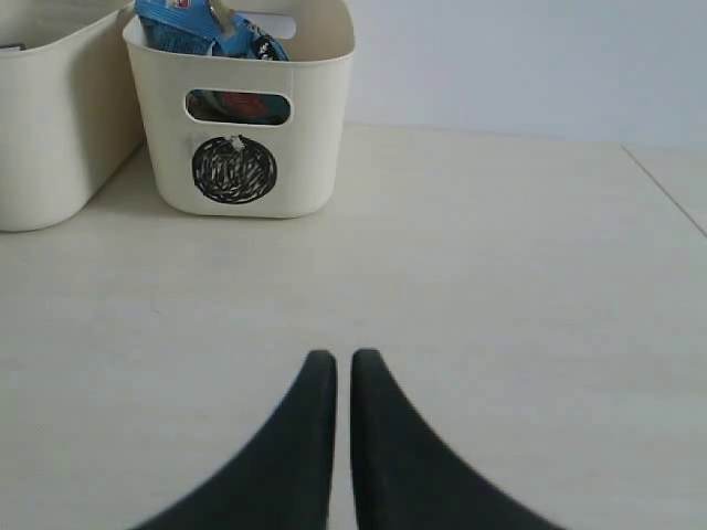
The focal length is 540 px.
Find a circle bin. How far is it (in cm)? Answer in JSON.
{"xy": [288, 179], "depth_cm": 45.5}
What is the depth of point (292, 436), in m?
0.08
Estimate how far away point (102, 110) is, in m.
0.47
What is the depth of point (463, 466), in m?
0.07
